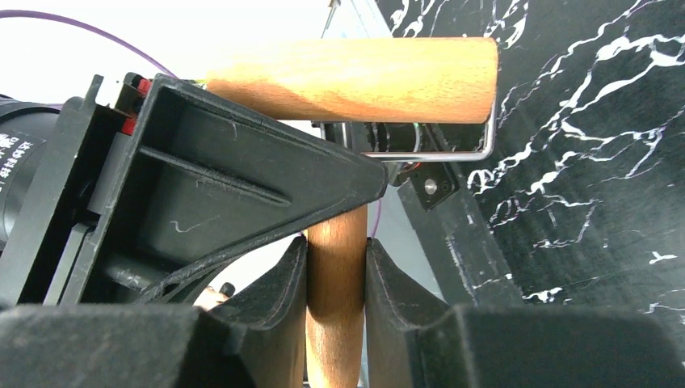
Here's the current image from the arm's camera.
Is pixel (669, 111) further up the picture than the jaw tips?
Yes.
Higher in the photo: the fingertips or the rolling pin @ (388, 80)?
The rolling pin @ (388, 80).
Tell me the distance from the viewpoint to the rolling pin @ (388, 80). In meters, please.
~0.109 metres.
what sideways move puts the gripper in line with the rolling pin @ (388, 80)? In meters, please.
0.022 metres right.
